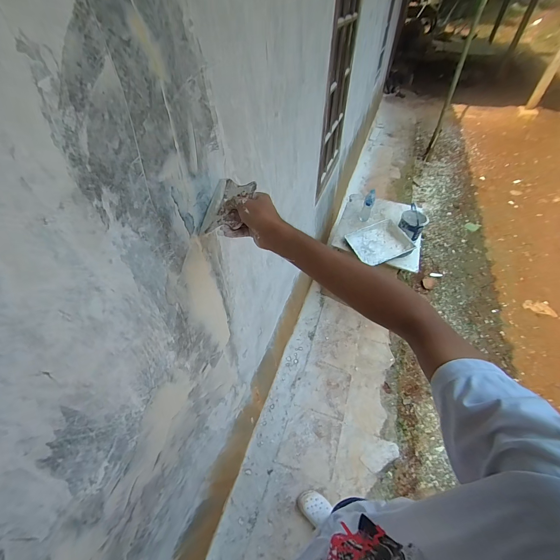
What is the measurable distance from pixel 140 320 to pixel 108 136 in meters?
0.251

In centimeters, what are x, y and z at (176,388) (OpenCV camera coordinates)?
(-22.0, 23.2, 57.6)

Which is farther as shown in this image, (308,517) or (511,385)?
(308,517)

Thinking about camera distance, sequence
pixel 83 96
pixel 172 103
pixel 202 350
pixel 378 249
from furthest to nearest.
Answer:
pixel 378 249
pixel 202 350
pixel 172 103
pixel 83 96

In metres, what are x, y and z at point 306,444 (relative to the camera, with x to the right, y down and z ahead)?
(0.140, 0.884, 1.459)

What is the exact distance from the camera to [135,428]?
18.71 inches

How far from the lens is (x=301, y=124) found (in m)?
0.941

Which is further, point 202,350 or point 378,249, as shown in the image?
point 378,249

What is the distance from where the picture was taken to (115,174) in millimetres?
318

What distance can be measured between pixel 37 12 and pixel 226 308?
59.0 cm

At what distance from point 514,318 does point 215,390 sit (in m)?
2.578

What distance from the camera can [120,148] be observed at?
1.035ft

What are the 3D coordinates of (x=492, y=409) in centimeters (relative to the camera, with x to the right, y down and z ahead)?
(19.7, 12.0, 25.1)

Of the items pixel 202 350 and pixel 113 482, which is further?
pixel 202 350

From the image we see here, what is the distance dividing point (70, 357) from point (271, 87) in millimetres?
694

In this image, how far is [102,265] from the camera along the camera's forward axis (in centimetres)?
33.1

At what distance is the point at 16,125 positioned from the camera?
0.730 feet

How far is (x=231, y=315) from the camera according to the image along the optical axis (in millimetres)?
767

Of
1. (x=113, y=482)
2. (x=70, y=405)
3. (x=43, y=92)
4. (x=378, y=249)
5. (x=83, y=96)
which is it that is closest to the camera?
(x=43, y=92)

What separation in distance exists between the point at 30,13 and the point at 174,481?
858 millimetres

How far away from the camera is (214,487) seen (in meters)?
1.258

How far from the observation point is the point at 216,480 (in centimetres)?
126.8

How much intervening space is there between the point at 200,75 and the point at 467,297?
8.643ft
